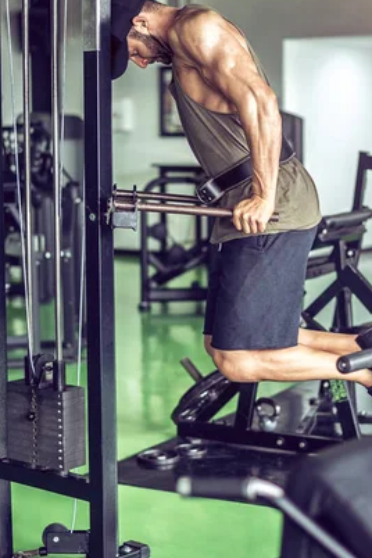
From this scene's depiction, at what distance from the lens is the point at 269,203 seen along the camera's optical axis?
3361mm

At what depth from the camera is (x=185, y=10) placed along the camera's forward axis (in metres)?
3.34

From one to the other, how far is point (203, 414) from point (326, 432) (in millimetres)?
554

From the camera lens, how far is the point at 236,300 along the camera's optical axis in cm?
367

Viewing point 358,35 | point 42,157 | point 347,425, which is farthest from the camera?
point 358,35

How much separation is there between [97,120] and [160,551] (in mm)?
1460

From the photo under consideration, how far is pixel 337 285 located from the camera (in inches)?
202

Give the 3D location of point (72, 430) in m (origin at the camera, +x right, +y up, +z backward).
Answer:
(-0.33, -0.44, -3.42)

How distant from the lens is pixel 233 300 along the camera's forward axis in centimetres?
367

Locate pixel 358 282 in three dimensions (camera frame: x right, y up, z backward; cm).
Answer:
(74, -1, -509)

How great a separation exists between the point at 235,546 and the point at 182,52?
1.60m

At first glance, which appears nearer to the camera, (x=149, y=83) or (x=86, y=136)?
(x=86, y=136)

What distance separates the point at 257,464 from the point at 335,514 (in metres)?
2.91

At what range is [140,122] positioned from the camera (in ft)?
39.7

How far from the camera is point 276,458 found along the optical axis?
4.80 m

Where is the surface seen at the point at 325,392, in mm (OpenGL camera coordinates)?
(638, -518, -5434)

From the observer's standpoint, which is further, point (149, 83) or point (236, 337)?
point (149, 83)

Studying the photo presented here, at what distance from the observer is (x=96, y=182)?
10.5ft

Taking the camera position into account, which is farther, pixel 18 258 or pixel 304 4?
pixel 304 4

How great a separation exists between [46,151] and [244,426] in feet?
13.1

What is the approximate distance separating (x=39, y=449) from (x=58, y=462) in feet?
0.27

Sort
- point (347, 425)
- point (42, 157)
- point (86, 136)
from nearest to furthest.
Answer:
point (86, 136) → point (347, 425) → point (42, 157)

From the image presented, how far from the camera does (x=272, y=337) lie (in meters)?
3.71
